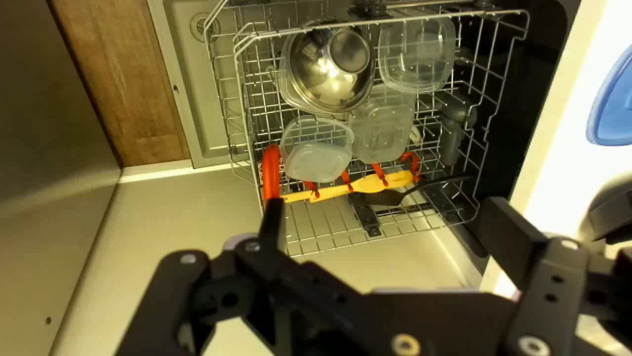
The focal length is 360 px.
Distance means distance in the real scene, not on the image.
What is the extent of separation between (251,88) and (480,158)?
0.564 meters

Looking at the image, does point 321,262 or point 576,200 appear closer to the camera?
point 576,200

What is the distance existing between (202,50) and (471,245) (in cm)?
90.6

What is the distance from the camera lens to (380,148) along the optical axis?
0.856 m

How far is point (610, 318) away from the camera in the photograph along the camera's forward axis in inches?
4.50

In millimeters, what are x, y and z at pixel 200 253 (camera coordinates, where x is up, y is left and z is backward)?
(-23, 36, -110)

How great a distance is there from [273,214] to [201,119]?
3.581 feet

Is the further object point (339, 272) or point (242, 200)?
point (242, 200)

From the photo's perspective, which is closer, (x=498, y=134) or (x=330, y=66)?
(x=330, y=66)

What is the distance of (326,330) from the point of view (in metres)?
0.080

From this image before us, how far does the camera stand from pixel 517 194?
25.07 inches

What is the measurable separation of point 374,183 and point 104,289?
75.8 centimetres

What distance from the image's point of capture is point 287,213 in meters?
0.989

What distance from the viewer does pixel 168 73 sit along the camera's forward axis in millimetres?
1047

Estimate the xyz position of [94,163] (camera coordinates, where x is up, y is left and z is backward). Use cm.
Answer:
(4.6, 70.1, -113.2)

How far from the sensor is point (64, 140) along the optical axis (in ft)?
3.176

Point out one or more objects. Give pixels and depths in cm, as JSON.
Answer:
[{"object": "metal bowl", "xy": [333, 69], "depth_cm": 69.4}, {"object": "narrow red-orange strip", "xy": [270, 173], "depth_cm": 82.7}]

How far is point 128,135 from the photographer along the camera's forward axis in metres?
1.294
